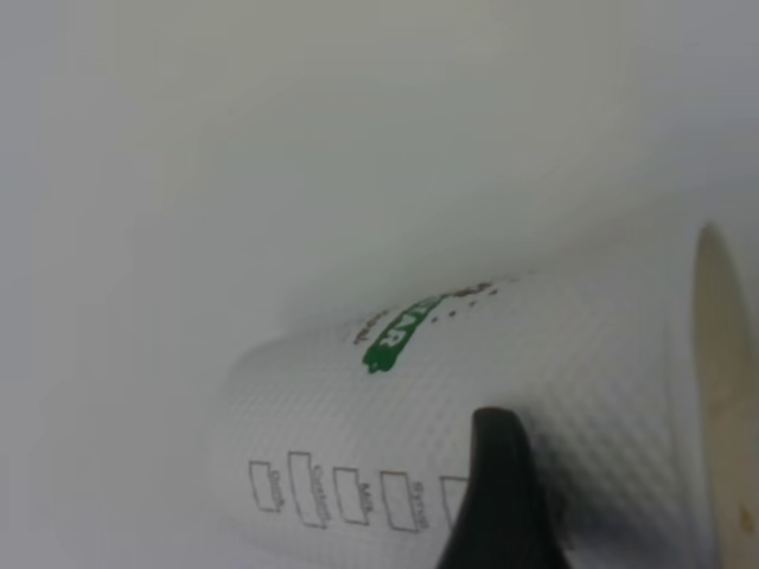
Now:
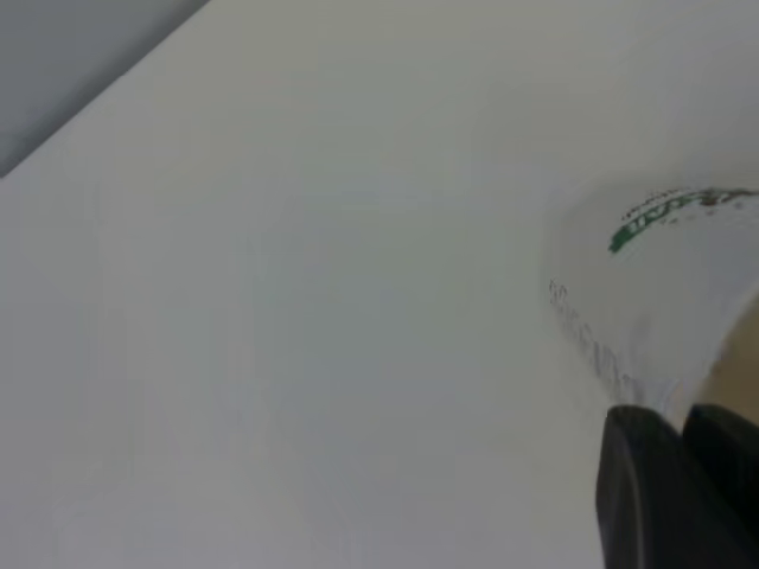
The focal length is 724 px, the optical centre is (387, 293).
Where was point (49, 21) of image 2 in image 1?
out of view
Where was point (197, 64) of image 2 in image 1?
out of view
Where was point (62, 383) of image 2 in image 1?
out of view
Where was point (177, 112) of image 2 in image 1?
out of view
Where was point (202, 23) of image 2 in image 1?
out of view
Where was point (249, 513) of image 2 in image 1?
out of view
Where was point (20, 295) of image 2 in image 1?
out of view
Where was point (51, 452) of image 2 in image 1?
out of view
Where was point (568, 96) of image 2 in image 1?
[372, 96]
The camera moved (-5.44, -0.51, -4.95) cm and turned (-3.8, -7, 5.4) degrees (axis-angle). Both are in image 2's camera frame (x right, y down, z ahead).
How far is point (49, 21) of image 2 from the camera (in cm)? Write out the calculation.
Match in image 1: out of view, so can't triangulate
Depth by eye ≈ 43.2 cm
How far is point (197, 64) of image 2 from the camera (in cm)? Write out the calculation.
Match in image 1: out of view, so can't triangulate
Depth by eye ≈ 40.4 cm
